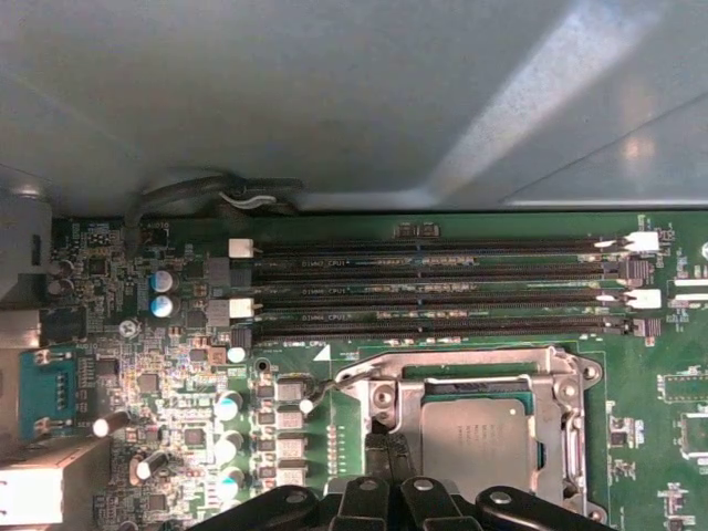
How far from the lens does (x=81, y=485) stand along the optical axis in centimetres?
14.5

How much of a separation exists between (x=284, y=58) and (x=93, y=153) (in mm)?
63

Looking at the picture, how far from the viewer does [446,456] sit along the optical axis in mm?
158

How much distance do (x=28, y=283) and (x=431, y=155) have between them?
141 mm

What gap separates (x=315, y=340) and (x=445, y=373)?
0.051m

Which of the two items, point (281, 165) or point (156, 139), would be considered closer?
point (156, 139)

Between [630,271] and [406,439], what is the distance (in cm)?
9.9

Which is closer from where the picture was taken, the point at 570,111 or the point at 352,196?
the point at 570,111

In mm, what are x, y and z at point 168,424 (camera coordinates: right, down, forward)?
(-70, 58, 164)

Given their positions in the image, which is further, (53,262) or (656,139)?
(53,262)

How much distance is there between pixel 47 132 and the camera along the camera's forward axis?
0.089m

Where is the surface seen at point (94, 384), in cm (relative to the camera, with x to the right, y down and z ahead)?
(-9.8, 4.3, 16.4)

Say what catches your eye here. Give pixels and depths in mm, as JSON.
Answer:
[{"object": "case wall", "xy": [333, 100], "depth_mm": 81}, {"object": "cpu cover", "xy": [572, 437], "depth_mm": 162}]

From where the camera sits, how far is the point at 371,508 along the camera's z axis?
0.308 ft

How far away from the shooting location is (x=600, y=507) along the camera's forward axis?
0.550 ft

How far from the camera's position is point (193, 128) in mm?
93

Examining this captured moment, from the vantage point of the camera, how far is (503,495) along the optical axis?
0.103 metres

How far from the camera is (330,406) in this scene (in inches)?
6.53
